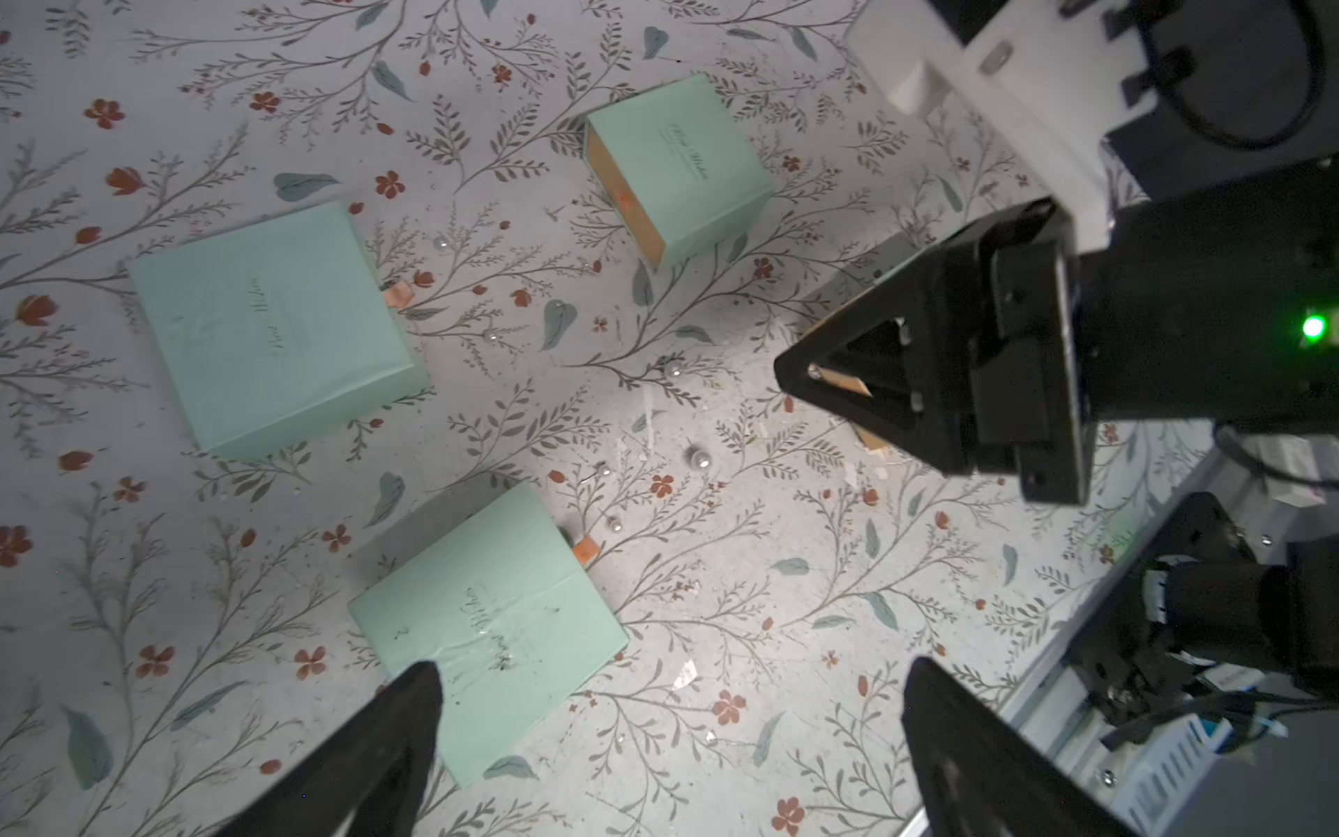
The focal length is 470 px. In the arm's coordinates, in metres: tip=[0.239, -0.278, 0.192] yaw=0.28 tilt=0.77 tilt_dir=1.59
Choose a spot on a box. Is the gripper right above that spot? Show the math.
Box: pixel (671, 158)
Where the gripper would land: (598, 610)
Error right in the picture ≈ 0.036 m
Error up in the picture ≈ 0.246 m
Picture right, in the arm's axes = (cos(yaw), sin(yaw)) = (cos(0.28), sin(0.28)) = (0.961, 0.276)
Picture up, in the arm's axes = (-sin(yaw), cos(yaw)) = (-0.276, 0.961)
Move = error right * picture right + error up * picture up = 0.036 * (0.961, 0.276) + 0.246 * (-0.276, 0.961) = (-0.033, 0.246) m
Goal = tip + move = (0.239, -0.278) + (-0.033, 0.246) = (0.206, -0.032) m
Length of the move = sqrt((-0.033)^2 + 0.246^2) = 0.248 m
Lined up (within 0.02 m)? 0.248 >= 0.02, so no
